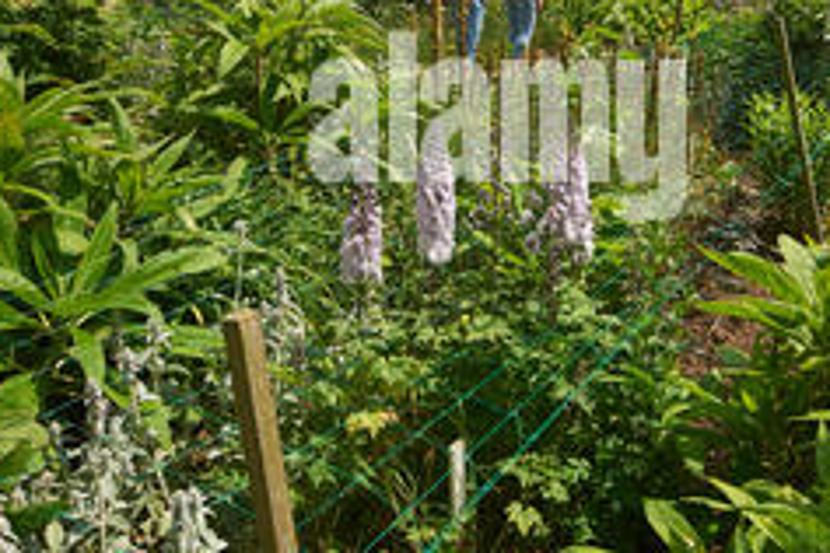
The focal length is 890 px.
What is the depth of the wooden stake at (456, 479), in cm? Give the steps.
Opposite edges: (458, 439), (457, 520)
Actual size ≈ 19.7 cm
Apparent size = √((458 − 457)² + (520 − 439)²) = 81 px
Depth = focal length × actual size / apparent size = 890 × 19.7 / 81 = 216.5 cm
